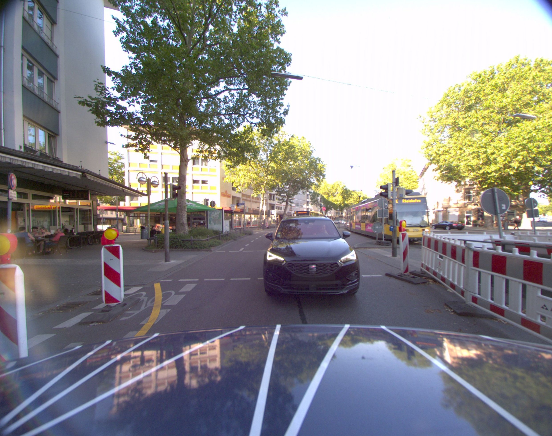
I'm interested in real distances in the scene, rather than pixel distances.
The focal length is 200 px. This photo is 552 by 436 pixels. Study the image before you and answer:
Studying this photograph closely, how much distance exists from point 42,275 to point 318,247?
333 inches

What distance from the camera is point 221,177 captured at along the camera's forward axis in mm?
32946

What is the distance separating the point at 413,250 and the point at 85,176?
1254 cm

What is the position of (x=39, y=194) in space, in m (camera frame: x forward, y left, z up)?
(10.53, 12.00, 1.21)

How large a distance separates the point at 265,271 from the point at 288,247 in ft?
3.25

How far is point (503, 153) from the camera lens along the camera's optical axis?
21557mm

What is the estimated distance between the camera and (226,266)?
751cm

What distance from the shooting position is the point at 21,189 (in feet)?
31.5

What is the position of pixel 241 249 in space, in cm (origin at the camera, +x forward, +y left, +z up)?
(1118, 191, -176)

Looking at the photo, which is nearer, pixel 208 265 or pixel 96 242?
pixel 208 265

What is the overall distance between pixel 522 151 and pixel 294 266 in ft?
126

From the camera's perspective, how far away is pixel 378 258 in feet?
26.5

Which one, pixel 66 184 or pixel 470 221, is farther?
pixel 470 221

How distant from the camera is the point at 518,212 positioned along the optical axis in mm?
36155

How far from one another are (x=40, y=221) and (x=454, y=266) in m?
56.4

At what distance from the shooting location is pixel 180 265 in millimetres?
7742

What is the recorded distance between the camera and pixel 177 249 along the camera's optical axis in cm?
1030

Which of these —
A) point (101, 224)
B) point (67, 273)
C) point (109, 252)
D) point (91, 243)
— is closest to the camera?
point (67, 273)

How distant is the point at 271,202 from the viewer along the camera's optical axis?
56638 mm

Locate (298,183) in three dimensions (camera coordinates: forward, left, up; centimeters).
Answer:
(4649, -525, 786)

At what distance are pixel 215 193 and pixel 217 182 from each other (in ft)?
5.69

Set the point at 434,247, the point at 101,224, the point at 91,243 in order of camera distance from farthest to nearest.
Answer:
the point at 101,224 → the point at 91,243 → the point at 434,247

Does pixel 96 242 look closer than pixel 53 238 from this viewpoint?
No
